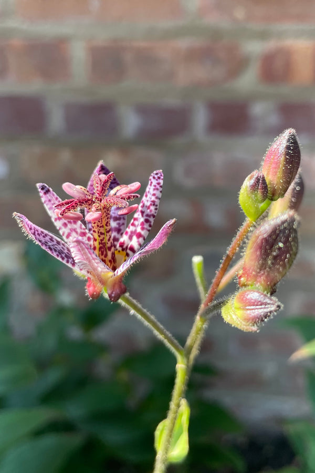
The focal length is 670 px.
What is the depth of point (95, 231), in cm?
14.7
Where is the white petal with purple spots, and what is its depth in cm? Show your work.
Pixel: (143, 216)
Opposite edges: (126, 255), (161, 171)
Size in the image = sqrt((161 - 126)**2 + (255 - 171)**2) = 91 px
Real size ~ 1.9 cm
Depth = focal length * real size / size in the image = 670 * 1.9 / 91 = 14.0 cm
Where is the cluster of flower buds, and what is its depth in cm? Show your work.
Pixel: (267, 234)
Opposite edges: (248, 330), (289, 128)
Size in the image = sqrt((289 - 248)**2 + (330 - 128)**2) = 206 px
Real size ~ 4.0 cm
Depth = focal length * real size / size in the image = 670 * 4.0 / 206 = 13.0 cm
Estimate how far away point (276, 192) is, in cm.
13.0
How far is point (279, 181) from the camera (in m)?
0.13
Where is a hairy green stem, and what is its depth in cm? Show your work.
Pixel: (211, 295)
Opposite edges: (189, 366), (247, 218)
Size in the image = sqrt((247 - 189)**2 + (366 - 218)**2) = 159 px
Real size ~ 3.1 cm
Depth = focal length * real size / size in the image = 670 * 3.1 / 159 = 13.1 cm
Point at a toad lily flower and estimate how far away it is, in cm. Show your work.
Pixel: (100, 229)
Opposite edges: (34, 240), (174, 219)
Size in the image = sqrt((174 - 34)**2 + (240 - 219)**2) = 142 px
Real size ~ 3.0 cm
Depth = focal length * real size / size in the image = 670 * 3.0 / 142 = 14.2 cm
